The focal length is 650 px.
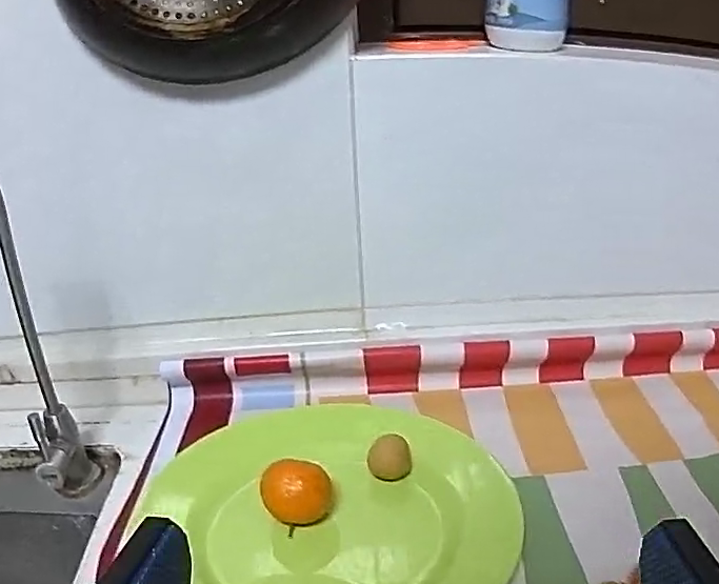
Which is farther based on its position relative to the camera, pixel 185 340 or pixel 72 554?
pixel 185 340

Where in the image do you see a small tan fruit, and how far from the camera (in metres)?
[392,456], 0.378 metres

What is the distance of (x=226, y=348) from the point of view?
48.1 centimetres

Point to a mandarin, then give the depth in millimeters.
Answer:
(297, 490), 338 millimeters

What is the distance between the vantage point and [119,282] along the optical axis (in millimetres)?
474

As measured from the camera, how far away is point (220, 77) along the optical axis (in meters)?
0.406

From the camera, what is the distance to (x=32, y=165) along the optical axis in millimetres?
435

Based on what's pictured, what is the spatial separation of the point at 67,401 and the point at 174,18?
1.028 feet

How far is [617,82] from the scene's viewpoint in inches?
16.49

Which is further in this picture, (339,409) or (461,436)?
(339,409)

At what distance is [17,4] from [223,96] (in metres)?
0.175

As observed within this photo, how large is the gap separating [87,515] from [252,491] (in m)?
0.128

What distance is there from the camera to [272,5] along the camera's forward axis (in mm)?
362

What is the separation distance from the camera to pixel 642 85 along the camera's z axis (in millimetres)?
419

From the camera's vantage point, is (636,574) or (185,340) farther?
(185,340)

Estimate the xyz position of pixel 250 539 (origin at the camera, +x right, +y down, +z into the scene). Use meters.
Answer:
(-0.063, 0.137, 0.341)

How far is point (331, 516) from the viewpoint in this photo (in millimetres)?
359

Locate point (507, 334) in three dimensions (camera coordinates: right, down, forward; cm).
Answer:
(11.1, 3.1, 47.5)

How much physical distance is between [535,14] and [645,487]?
0.325 metres
